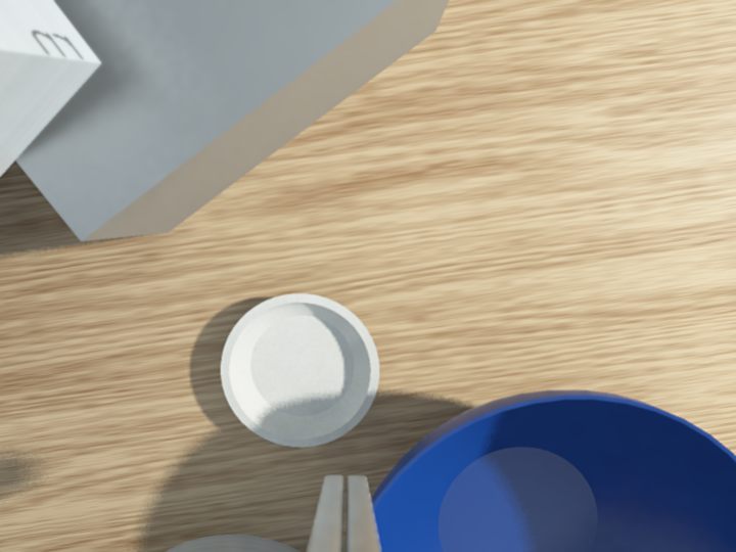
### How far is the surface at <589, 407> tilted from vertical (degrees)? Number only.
38

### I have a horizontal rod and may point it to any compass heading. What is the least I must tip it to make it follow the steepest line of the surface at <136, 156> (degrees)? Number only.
0

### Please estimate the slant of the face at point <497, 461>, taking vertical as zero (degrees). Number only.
90

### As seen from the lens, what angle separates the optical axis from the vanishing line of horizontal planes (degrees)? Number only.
83

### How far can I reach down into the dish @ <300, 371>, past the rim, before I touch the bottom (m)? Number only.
0.006

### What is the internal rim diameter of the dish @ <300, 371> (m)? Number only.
0.047

